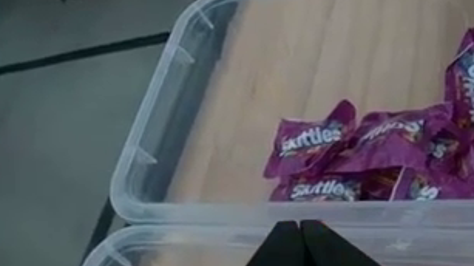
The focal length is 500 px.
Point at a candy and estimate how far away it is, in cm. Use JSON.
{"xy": [309, 143], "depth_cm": 39.8}
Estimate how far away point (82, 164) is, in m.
2.04
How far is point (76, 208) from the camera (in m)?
1.92
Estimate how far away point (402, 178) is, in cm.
34.0
